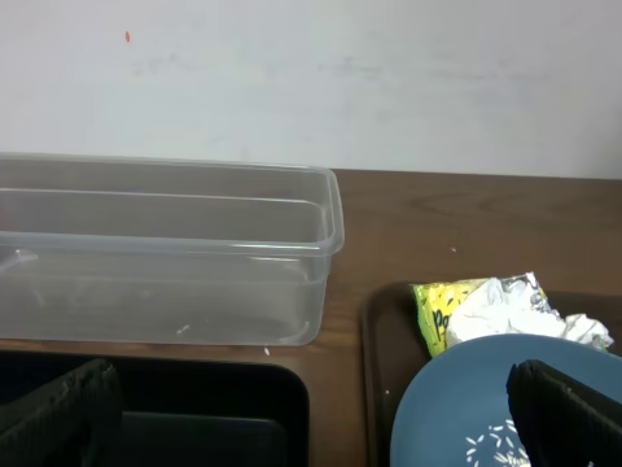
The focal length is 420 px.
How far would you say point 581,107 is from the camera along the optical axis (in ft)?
1.933

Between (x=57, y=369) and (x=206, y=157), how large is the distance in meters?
0.403

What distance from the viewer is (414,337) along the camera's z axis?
334mm

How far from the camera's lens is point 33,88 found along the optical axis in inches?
21.72

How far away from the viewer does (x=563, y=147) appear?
0.618 metres

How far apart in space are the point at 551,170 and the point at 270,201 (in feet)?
1.588

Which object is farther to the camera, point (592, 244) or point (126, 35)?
point (126, 35)

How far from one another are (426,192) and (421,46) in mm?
190

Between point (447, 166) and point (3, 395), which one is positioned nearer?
point (3, 395)

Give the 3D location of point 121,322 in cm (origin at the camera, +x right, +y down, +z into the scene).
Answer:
(-13.9, 6.5, 30.8)

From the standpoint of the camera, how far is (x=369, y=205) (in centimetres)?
53.4

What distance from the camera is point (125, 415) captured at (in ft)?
0.864

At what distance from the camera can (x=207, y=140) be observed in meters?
0.595

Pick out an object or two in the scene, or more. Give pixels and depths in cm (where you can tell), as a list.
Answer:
- wrapper (493, 311): 32.4 cm
- clear container (118, 247)
- bowl (456, 400): 25.8 cm

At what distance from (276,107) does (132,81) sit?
190 millimetres

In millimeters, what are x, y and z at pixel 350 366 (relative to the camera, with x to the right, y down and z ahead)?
(29, 98, 310)

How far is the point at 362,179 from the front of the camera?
0.600 meters

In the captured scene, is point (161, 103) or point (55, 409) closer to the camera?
point (55, 409)
